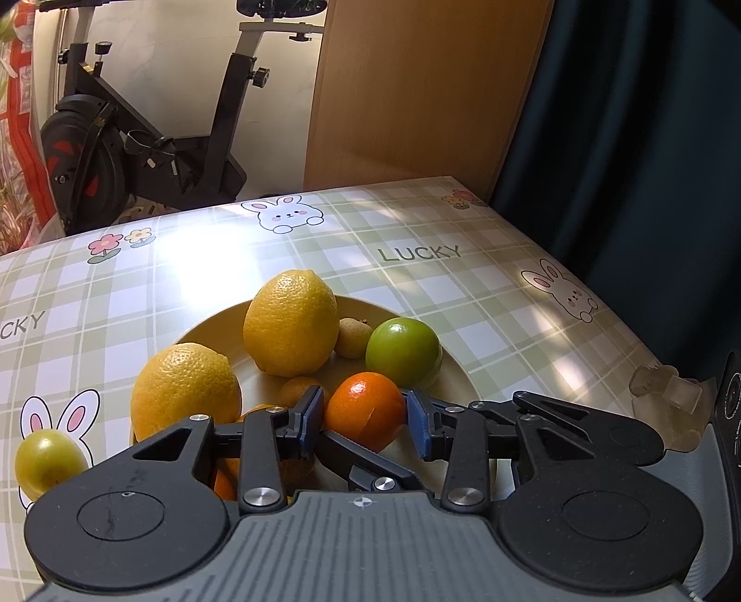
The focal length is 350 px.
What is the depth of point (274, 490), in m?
0.06
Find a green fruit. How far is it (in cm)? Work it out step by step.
Location: (401, 353)
Edge pixels: (371, 333), (439, 370)
Size in the image = √((439 − 371)² + (370 − 333)²) = 77 px
Physical size ≈ 4.3 cm
Distance from the camera = focal length × physical size ÷ size in the image = 350 × 4.3 ÷ 77 = 19.5 cm
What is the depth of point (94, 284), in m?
0.23
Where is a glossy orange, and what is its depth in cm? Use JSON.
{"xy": [365, 409], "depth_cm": 13.6}
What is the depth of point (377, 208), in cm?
38.6
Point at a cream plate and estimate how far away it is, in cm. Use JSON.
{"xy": [456, 370], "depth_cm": 20.3}
